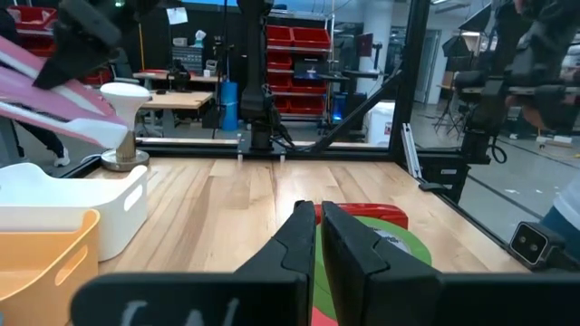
Identify the one nearer the gripper fingertips: the green tape roll seen at (x=403, y=239) or the white bin seen at (x=39, y=209).
Answer:
Closest is the green tape roll.
